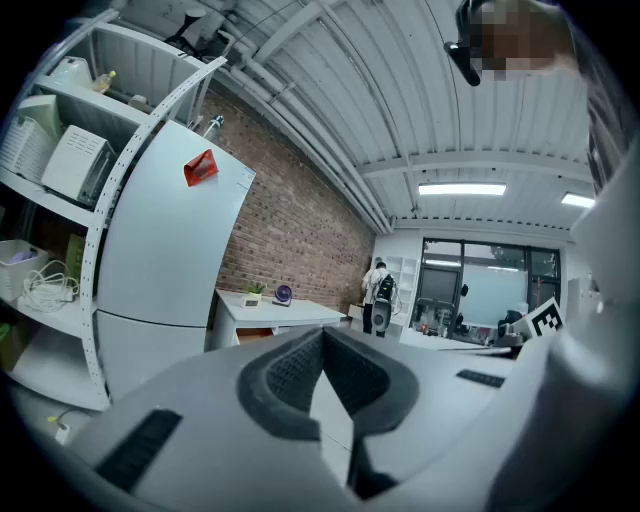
(1) quick q: pixel [280, 178] farther from cam than the desk near [269, 310]?
Solution: Yes
(2) Report the depth value at pixel [246, 252]. Reply in plain English.
Solution: It's about 132 cm away.
(3) What distance is there between pixel [335, 307] and pixel [437, 232]? Reply in plain English.
Solution: Around 285 cm.
